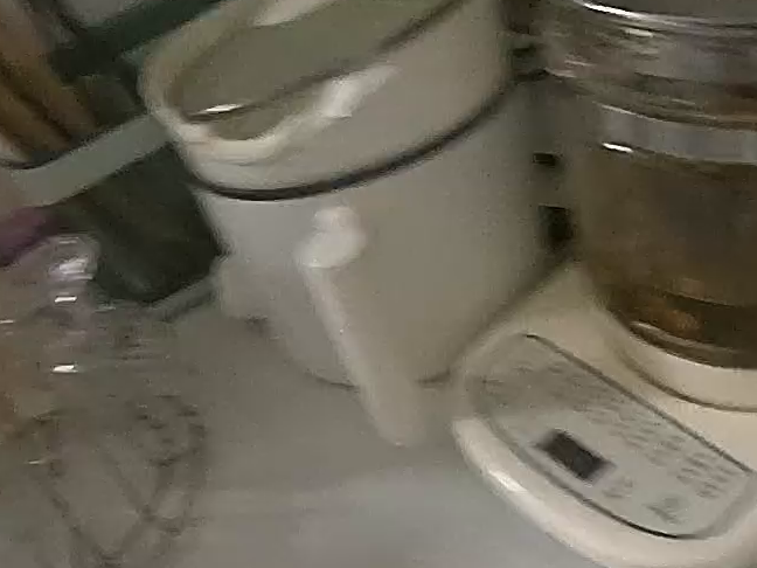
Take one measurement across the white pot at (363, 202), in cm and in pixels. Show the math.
Actual span ~ 15.7 cm
Edges: (222, 240), (527, 122)
Span in the image = sqrt((527 - 222)**2 + (240 - 122)**2) = 327 px
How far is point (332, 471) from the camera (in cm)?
42.7
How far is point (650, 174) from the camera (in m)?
0.289
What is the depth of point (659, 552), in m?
0.307
